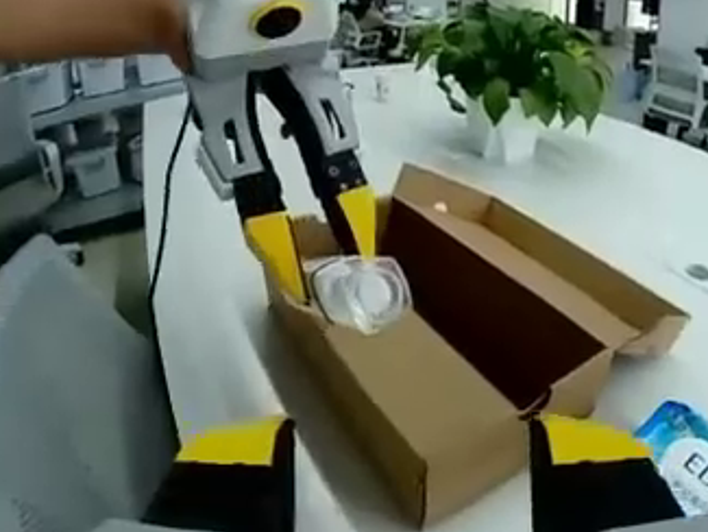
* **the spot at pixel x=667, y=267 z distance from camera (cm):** 48.4
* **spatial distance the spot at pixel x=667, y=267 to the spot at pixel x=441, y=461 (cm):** 45.1
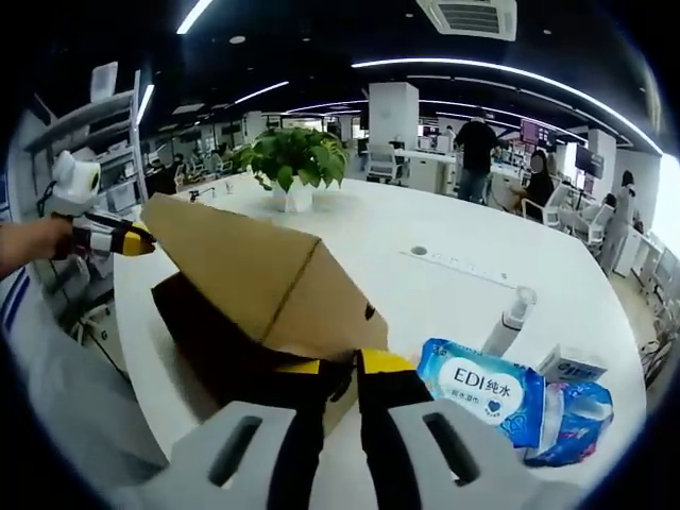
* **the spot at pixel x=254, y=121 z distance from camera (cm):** 564.6
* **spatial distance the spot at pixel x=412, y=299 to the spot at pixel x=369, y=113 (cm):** 595.1
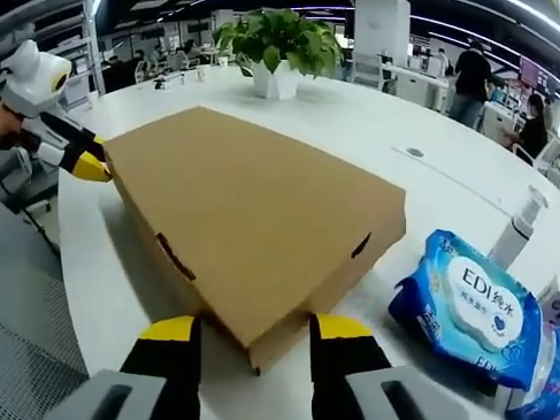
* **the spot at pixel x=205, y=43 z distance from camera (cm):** 528.0
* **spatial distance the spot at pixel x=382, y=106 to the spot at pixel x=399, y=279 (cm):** 69.1
